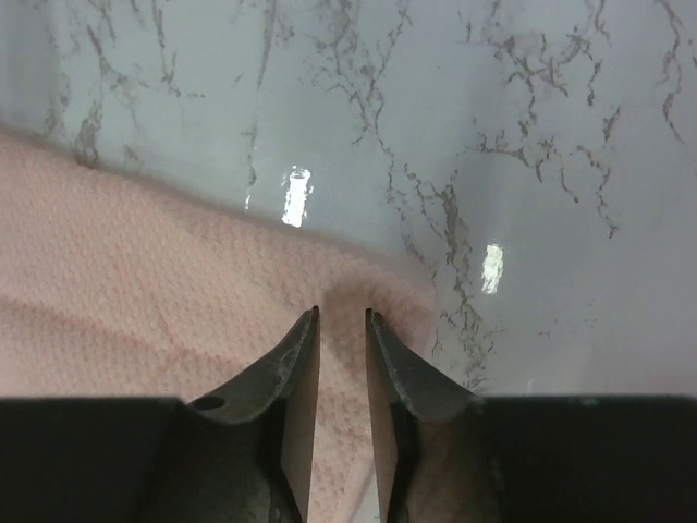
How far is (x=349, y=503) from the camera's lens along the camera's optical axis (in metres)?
0.178

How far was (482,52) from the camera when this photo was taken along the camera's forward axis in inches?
5.27

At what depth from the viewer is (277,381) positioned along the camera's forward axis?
8.6cm

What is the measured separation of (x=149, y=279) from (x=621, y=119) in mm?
179

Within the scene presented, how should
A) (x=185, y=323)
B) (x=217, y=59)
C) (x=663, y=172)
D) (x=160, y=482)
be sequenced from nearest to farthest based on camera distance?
(x=160, y=482), (x=663, y=172), (x=217, y=59), (x=185, y=323)

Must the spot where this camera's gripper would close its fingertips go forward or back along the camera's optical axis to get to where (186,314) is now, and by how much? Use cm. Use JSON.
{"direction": "forward", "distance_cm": 2.6}

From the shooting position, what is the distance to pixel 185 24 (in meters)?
0.152

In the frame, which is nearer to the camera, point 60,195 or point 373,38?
point 373,38

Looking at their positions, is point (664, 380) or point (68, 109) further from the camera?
point (68, 109)

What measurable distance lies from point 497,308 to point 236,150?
4.42 inches

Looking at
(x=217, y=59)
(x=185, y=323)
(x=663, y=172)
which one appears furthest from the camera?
(x=185, y=323)

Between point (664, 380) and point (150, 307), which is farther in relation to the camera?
point (150, 307)

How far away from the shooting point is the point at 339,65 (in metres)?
0.144

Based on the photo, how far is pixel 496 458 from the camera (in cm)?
3.1

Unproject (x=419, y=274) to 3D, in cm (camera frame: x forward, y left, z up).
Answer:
(15.7, -2.7, -0.4)

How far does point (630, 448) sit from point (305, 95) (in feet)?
0.469

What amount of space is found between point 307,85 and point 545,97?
7.8 centimetres

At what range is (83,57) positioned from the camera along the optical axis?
6.44 inches

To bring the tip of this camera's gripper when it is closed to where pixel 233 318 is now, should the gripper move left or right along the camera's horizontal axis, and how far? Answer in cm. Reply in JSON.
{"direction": "left", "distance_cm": 4.3}

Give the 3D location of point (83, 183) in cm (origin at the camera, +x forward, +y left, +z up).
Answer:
(16.8, 10.5, 3.1)

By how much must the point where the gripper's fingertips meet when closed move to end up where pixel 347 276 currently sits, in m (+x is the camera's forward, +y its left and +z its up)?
(0.008, -0.002, 0.016)

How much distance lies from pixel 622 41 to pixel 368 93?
77 mm

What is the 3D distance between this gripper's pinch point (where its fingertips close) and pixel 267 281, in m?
0.033

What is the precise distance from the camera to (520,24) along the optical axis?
13.0 centimetres

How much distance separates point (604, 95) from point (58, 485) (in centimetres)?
15.7

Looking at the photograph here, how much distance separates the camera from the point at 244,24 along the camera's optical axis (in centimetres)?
14.8

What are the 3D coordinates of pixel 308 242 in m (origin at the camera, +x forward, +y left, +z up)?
(0.158, 0.014, 0.007)
